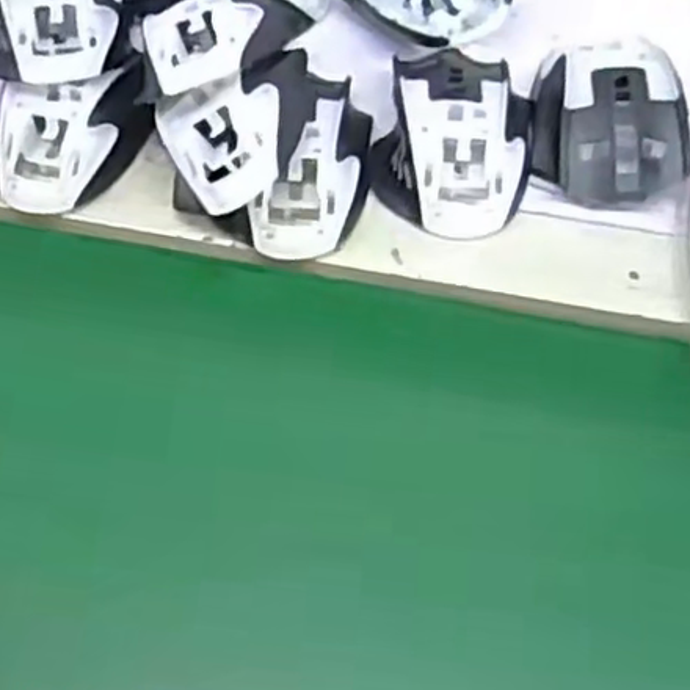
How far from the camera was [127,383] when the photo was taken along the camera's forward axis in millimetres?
426

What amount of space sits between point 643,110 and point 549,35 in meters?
0.099

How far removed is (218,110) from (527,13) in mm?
211

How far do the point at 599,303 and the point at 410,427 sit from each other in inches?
3.97

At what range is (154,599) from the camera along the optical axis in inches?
16.28

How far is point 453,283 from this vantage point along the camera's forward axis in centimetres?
44.3

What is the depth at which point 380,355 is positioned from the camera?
451 millimetres

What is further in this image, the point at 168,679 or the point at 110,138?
the point at 110,138

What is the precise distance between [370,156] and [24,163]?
0.169 m

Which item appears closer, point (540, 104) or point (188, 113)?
point (188, 113)

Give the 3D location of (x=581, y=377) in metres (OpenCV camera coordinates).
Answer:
(0.103, 0.013, 0.432)

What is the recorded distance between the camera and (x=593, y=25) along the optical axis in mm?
530

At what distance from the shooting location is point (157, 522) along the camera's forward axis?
421 mm

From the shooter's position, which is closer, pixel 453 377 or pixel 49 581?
pixel 49 581

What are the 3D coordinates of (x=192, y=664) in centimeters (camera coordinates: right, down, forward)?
(-6.3, 13.0, 41.0)

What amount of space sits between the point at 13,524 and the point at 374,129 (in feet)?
0.833

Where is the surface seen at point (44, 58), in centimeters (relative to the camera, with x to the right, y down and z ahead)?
(-14.6, -13.9, 45.7)

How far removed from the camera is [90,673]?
39.6 centimetres

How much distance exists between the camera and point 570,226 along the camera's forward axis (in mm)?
458

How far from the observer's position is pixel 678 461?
402mm

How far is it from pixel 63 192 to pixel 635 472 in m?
0.285
